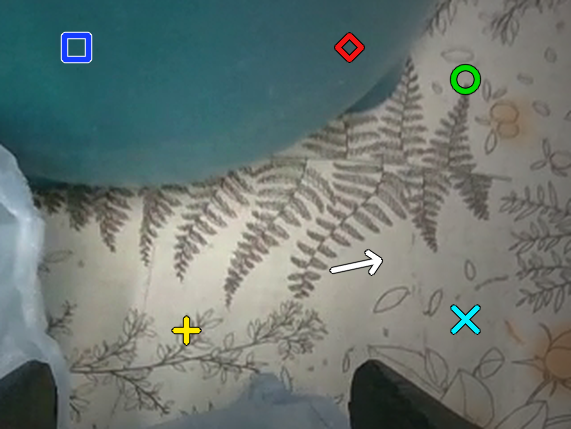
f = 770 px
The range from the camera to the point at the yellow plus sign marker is 24.1 centimetres.
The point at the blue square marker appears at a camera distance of 15.3 centimetres.
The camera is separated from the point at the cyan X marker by 24.0 centimetres.
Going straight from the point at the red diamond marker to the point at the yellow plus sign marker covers 10.0 centimetres.
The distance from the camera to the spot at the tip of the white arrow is 24.9 centimetres.
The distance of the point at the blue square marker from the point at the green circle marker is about 15.9 centimetres.
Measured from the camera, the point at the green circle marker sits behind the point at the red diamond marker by 7.7 centimetres.
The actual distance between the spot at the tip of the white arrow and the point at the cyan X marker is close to 3.2 centimetres.
